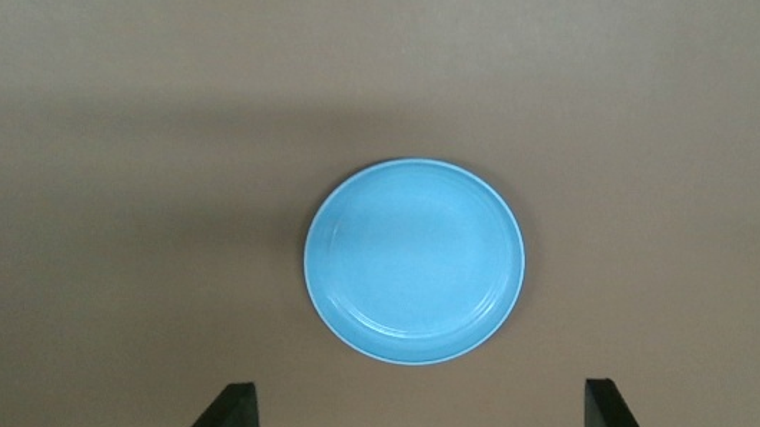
> The blue plate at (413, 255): how far in front of the fingers, along the direction the hand points? Roughly is fine.
Approx. 355 millimeters.
> To center the gripper on the blue plate, go left or right?
Should be left.
